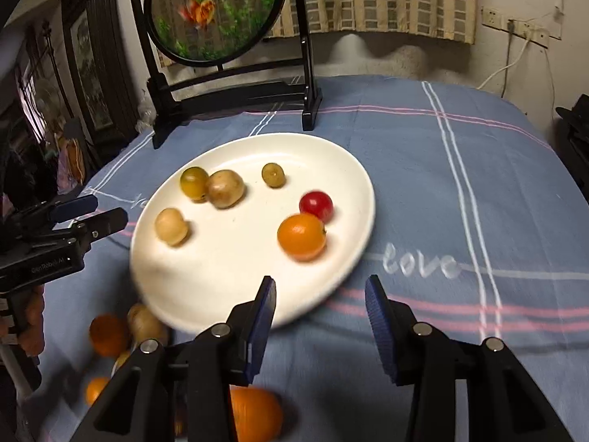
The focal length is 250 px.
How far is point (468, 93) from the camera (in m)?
0.421
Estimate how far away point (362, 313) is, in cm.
17.8
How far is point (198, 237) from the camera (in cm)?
24.4
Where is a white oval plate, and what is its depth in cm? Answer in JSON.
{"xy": [191, 284], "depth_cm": 20.5}
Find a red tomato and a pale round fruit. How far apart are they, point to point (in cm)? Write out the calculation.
Red tomato: pixel (315, 202), depth ≈ 22.2 cm
Pale round fruit: pixel (170, 227), depth ≈ 22.1 cm
Offset in the image plane ≈ 15.0 cm
Depth offset = 22.2 − 22.1 = 0.1 cm
Straight-line distance = √(offset in the image plane² + depth offset²) = √(15.0² + 0.1²) = 15.0 cm
